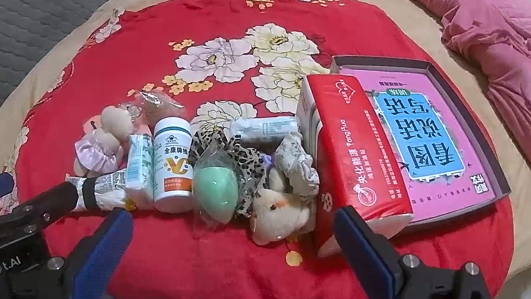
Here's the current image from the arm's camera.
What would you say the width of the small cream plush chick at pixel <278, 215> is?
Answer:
52 mm
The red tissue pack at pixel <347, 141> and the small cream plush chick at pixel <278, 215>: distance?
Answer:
91 mm
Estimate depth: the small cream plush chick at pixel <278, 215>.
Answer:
216 mm
